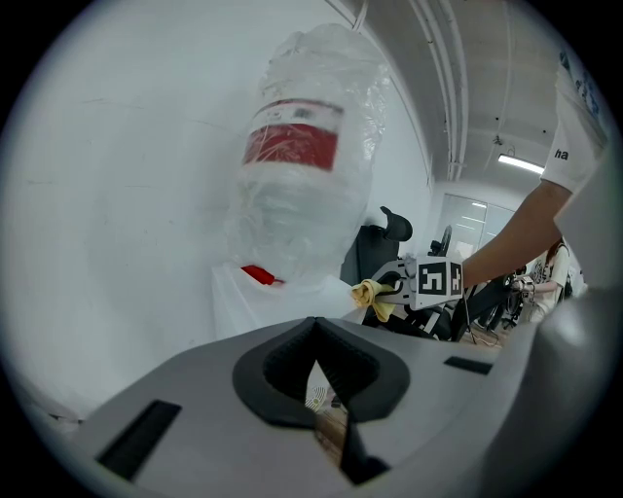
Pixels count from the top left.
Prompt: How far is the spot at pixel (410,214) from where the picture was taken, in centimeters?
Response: 142.4 centimeters

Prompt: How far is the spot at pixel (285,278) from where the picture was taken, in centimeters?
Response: 22.1 centimeters

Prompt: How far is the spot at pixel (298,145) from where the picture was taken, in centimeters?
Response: 15.3 centimeters

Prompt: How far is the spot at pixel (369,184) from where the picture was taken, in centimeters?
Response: 19.6 centimeters

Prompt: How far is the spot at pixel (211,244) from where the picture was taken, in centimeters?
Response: 29.3 centimeters

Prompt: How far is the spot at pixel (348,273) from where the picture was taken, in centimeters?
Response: 70.1 centimeters

